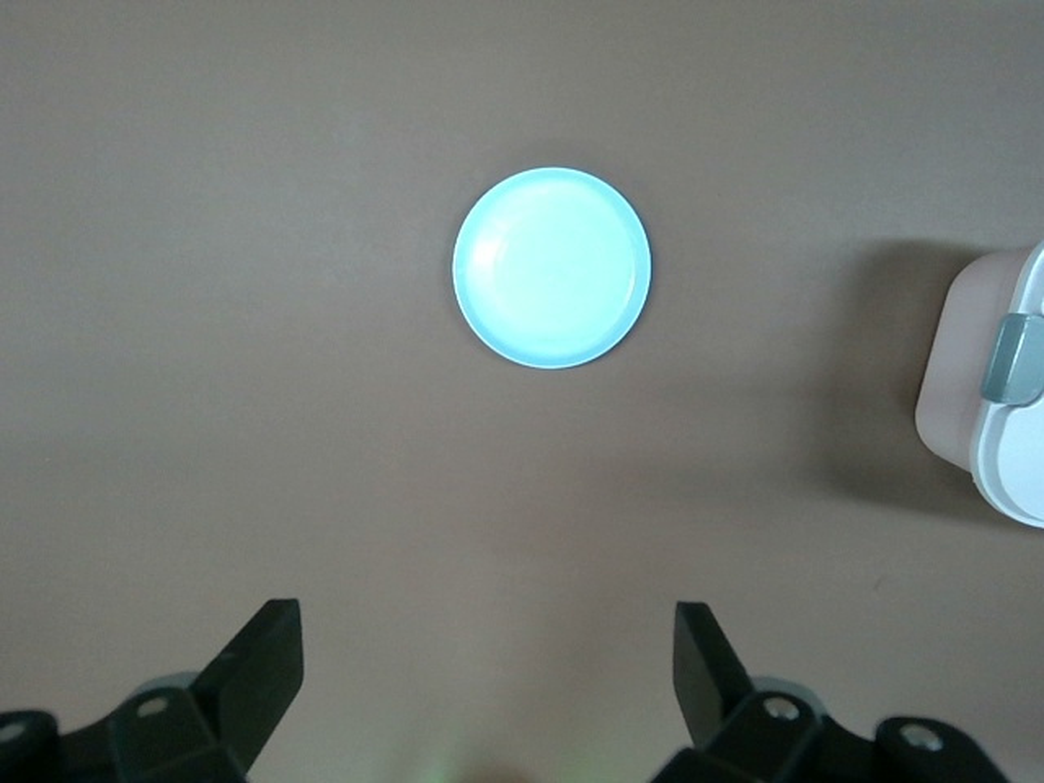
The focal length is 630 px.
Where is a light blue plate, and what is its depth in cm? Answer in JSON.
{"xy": [552, 268], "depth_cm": 60.5}
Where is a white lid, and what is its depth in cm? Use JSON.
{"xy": [1008, 433], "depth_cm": 45.9}
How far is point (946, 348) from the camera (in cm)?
55.7
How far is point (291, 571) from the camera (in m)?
0.675
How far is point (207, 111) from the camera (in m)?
0.605
